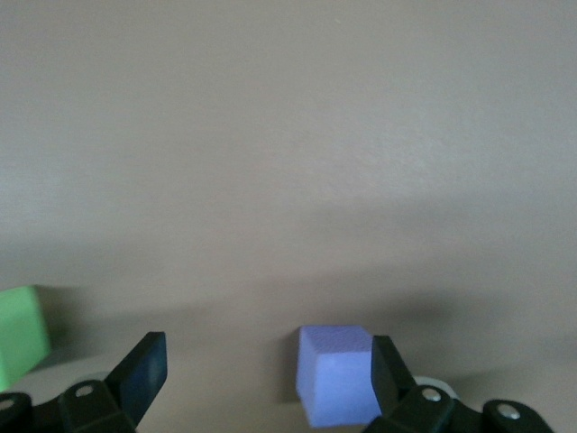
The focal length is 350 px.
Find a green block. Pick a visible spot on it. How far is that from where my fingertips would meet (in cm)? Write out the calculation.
Where the fingertips would meet: at (269, 352), depth ≈ 16.4 cm
Green block: at (24, 346), depth ≈ 26.1 cm
Forward = object depth - fingertip depth = 26.1 - 16.4 = 9.7 cm
Right of the fingertips ≈ -19.1 cm
Down from the fingertips ≈ 3.3 cm
Total distance = √(forward² + right² + down²) = √(9.7² + (-19.1)² + 3.3²) = 21.7 cm
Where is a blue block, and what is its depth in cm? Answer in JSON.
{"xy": [334, 373], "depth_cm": 27.4}
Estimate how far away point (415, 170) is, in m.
0.343
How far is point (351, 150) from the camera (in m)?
0.329
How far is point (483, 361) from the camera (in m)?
0.372
